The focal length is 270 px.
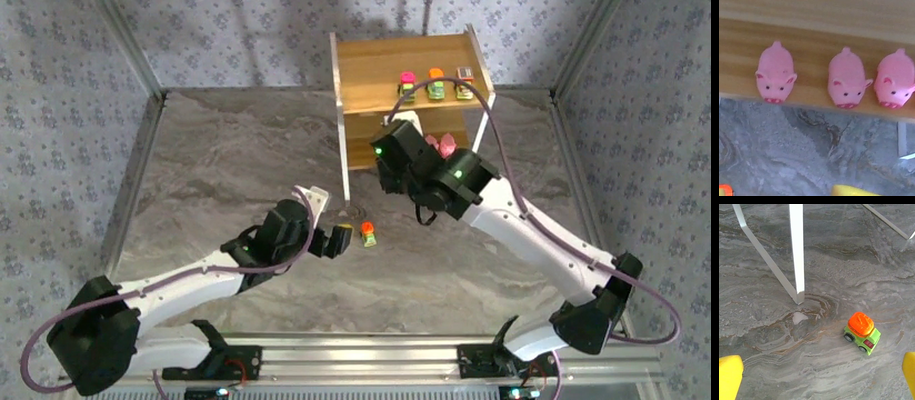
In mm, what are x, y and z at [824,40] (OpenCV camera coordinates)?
(7, -55, 261)

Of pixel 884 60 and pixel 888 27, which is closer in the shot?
pixel 884 60

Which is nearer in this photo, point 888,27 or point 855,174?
point 888,27

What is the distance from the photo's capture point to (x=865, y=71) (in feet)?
0.837

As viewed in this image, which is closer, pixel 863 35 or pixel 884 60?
pixel 884 60

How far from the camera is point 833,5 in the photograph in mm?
278

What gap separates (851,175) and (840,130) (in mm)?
65

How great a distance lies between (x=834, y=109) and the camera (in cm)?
23.7

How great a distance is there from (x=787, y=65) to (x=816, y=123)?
0.636ft

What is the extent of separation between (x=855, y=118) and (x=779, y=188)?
0.153 meters

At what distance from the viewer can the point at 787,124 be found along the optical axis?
39.0cm

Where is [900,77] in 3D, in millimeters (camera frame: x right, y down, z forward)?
(67, -17, 229)

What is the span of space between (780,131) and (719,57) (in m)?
0.177

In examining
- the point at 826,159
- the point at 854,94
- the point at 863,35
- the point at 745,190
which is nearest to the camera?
the point at 854,94

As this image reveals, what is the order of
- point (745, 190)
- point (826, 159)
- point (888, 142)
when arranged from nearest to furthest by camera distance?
point (745, 190), point (826, 159), point (888, 142)

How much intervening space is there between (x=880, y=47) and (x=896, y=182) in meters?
0.213

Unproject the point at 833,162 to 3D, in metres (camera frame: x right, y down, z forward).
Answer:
(0.023, 0.092, 0.383)

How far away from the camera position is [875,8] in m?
0.286

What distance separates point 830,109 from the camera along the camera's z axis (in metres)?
0.238

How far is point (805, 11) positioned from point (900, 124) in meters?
0.240

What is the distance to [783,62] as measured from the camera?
0.217 m

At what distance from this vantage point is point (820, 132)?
395mm

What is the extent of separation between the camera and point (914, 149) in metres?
0.413
